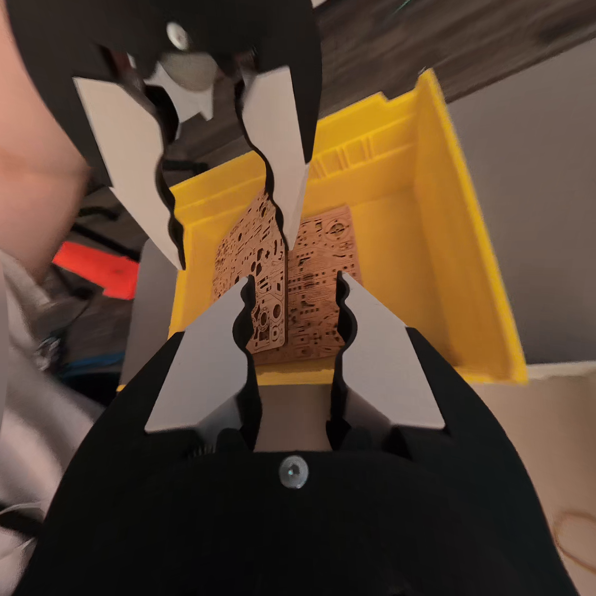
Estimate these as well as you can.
1. Between the surface at [173, 10] and the surface at [416, 1], which is further from where the shot was taken?
A. the surface at [416, 1] B. the surface at [173, 10]
A.
2. What's the z-distance of the surface at [489, 327] from the camera?
A. 130 mm B. 193 mm C. 87 mm D. 58 mm
A.
3. Given the surface at [159, 278] and the surface at [153, 154], return the one closer to the camera.
A. the surface at [153, 154] B. the surface at [159, 278]
A.
4. Given the surface at [458, 120] and the surface at [32, 79], return the one closer to the camera.
A. the surface at [458, 120] B. the surface at [32, 79]
B.
